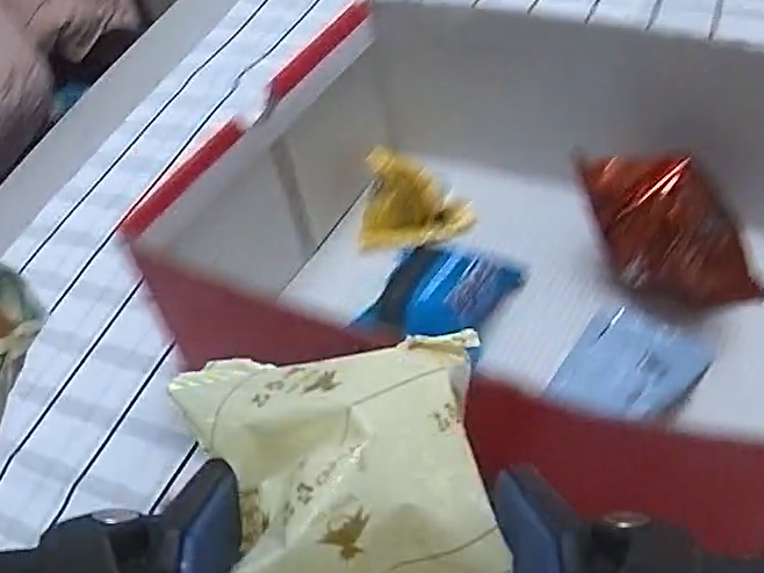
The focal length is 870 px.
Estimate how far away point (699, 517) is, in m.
0.27
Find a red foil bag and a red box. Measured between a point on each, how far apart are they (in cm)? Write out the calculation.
Red foil bag: at (670, 236), depth ≈ 38.1 cm
Red box: at (245, 240), depth ≈ 43.3 cm
Difference across the image ≈ 20.1 cm
Depth difference = 43.3 − 38.1 = 5.2 cm
Total distance = √(difference across the image² + depth difference²) = √(20.1² + 5.2²) = 20.8 cm
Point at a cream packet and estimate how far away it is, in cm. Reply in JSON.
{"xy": [374, 550], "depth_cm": 12.6}
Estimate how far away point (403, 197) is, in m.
0.47
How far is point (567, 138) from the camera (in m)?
0.47
